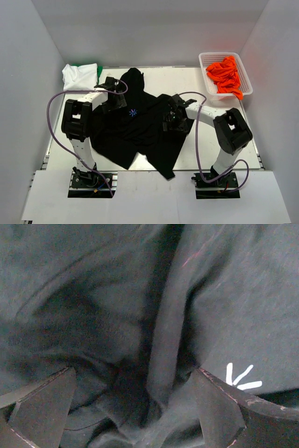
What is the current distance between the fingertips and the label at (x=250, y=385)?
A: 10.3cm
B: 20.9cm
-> A
